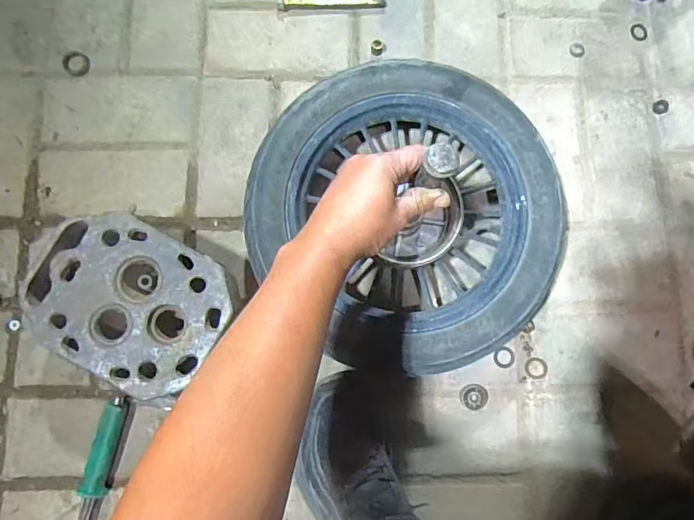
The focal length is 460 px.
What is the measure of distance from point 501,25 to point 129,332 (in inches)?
23.90

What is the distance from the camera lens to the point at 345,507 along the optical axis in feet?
1.473

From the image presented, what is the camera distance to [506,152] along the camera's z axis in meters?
0.519

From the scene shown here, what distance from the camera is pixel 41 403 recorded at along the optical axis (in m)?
0.531

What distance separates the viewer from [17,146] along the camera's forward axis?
0.581 m

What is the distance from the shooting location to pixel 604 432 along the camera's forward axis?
1.798 ft

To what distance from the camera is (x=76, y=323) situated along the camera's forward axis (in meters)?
0.470

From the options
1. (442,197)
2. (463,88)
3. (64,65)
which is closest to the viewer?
(442,197)

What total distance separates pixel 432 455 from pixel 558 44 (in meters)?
0.564

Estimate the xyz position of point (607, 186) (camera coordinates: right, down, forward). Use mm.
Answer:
(341, -97, 599)

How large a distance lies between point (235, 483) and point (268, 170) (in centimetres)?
34.8

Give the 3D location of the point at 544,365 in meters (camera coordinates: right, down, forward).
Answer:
(0.239, 0.128, 0.555)

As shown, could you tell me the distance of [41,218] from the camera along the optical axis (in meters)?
0.571

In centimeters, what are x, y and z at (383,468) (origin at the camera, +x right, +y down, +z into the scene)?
(3.6, 21.0, 46.1)

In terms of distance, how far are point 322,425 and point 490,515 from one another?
22.6 cm

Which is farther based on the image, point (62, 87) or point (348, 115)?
point (62, 87)

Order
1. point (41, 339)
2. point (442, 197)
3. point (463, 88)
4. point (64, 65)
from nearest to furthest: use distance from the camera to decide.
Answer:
point (442, 197), point (41, 339), point (463, 88), point (64, 65)

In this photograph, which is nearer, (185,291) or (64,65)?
(185,291)

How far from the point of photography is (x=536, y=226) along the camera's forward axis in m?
0.508

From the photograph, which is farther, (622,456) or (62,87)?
(62,87)

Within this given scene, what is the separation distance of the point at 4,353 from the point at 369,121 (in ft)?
1.680

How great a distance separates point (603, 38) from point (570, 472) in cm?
56.9

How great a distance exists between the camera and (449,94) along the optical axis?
523 mm
